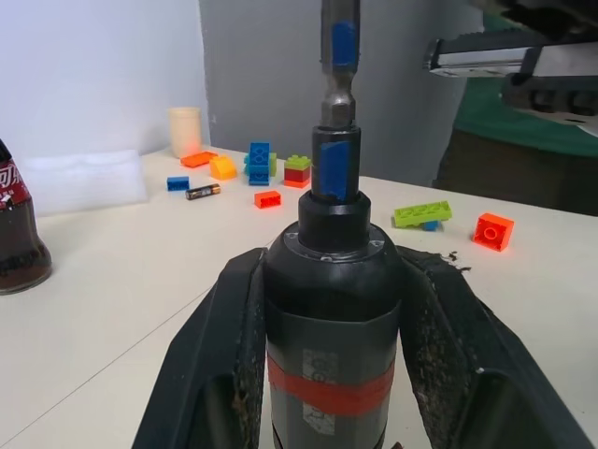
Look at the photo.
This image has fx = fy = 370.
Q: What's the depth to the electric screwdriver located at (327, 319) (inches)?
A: 3.0 in.
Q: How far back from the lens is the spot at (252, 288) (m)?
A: 0.076 m.
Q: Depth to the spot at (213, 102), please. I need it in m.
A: 0.861 m.
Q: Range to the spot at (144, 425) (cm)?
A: 5.4 cm.
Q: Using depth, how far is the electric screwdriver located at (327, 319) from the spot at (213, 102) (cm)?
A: 86.9 cm.
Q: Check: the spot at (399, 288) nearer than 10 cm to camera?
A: Yep.
